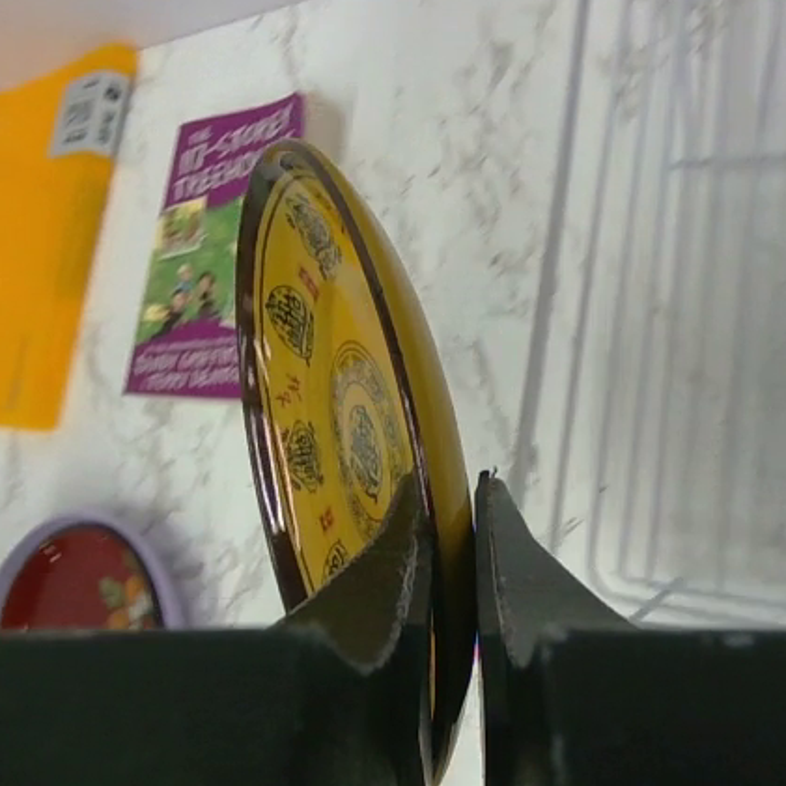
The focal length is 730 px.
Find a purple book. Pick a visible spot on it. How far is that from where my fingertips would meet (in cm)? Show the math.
Where the fingertips would meet: pixel (459, 493), depth ≈ 14.9 cm
Purple book: pixel (183, 357), depth ≈ 46.3 cm
Ahead = object depth − fingertip depth = 46.3 − 14.9 = 31.4 cm
Right of the fingertips ≈ -18.0 cm
Down from the fingertips ≈ -4.3 cm
Distance = √(ahead² + right² + down²) = √(31.4² + (-18.0)² + (-4.3)²) = 36.4 cm
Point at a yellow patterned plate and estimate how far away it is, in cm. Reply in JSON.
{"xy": [350, 413], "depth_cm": 19.0}
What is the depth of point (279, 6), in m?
0.53
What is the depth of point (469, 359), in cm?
39.8
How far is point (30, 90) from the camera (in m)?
0.65
